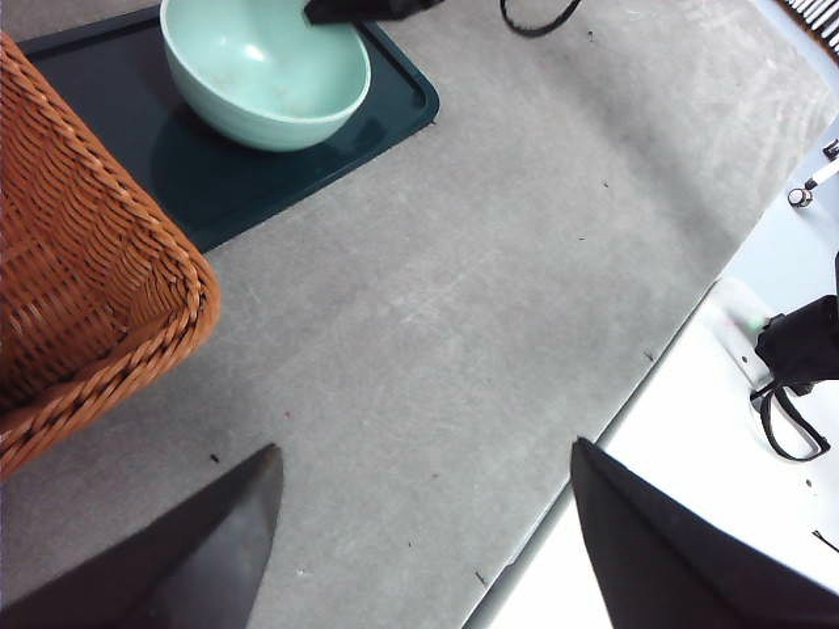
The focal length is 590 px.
If you stood in front of the camera, facing it, which way, left or right, would you turn your head to look straight at the basket at column 109, row 295?
a: left
b: right
b: right
Suppose a camera move to centre the dark rectangular tray at column 219, row 186 is too large. Which side of centre will the dark rectangular tray at column 219, row 186 end up on, left or right?
a: left
b: right
b: right
If the hand sits mid-frame, which side of it, right or left, has more room to spare because of the teal bowl at column 275, row 81?
a: right
b: left
a: right
